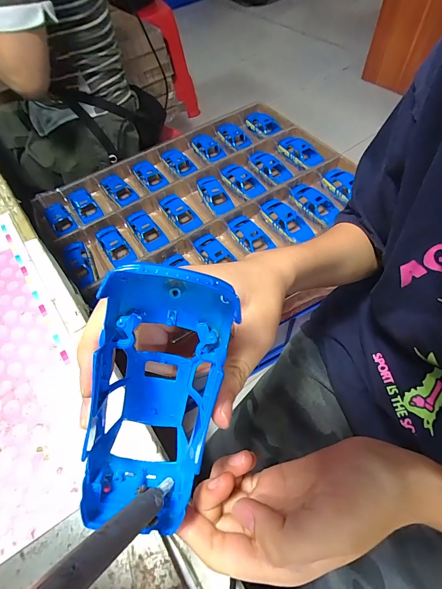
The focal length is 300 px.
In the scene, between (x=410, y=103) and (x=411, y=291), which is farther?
(x=411, y=291)

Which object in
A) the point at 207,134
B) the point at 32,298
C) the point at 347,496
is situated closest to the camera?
the point at 347,496

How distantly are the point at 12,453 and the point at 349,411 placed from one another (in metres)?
0.35

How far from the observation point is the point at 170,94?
1.14m

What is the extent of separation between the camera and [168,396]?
164 mm

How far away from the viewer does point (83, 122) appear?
0.69 metres

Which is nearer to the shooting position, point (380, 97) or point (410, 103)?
point (410, 103)

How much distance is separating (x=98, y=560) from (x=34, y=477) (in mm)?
153

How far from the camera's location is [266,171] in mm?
696

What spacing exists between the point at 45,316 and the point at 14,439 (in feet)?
0.34

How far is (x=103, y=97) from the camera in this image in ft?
2.27

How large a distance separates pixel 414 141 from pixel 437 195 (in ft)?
0.14

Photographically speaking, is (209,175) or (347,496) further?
(209,175)

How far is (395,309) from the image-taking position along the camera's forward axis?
1.035ft

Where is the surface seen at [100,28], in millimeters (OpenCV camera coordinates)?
(-237, -525, 591)

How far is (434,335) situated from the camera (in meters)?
0.30

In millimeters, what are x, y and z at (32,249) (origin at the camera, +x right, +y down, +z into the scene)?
(-205, -49, 327)

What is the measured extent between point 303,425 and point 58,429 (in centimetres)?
28.6

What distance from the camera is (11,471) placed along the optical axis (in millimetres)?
214

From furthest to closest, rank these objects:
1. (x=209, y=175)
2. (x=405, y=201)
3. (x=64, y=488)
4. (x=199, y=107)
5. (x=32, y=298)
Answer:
(x=199, y=107) > (x=209, y=175) > (x=32, y=298) > (x=405, y=201) > (x=64, y=488)

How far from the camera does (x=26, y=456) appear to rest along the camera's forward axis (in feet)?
0.72

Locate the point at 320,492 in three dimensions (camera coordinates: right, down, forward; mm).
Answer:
(45, 89, 134)

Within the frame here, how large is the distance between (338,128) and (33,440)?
2.02m
